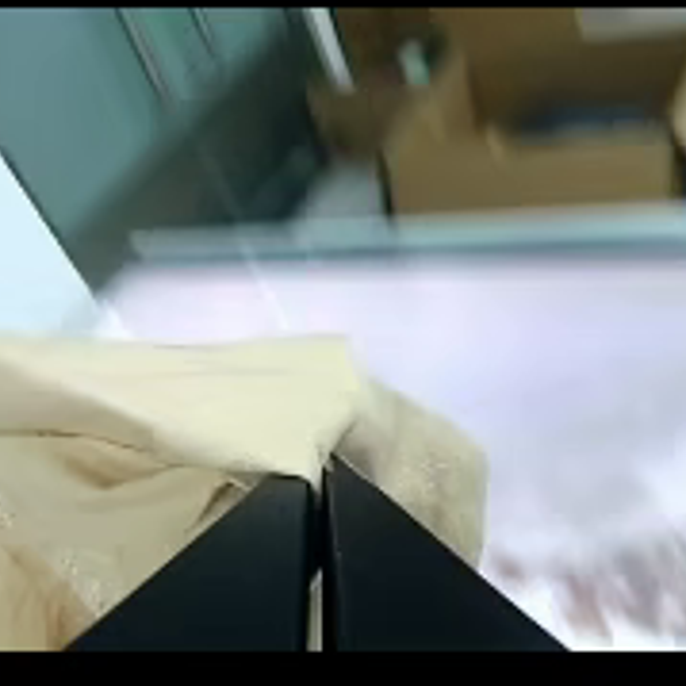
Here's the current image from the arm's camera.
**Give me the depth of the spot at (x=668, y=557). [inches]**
Approx. 31.3 inches.

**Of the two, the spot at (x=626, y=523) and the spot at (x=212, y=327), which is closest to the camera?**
The spot at (x=626, y=523).

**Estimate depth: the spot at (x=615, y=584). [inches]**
Approx. 31.2 inches.

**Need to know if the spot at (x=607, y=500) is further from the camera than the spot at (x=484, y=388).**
No.

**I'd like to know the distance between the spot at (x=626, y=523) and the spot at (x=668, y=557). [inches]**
Approx. 2.2 inches.

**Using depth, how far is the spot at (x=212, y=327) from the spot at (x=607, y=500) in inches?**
Approx. 28.5 inches.

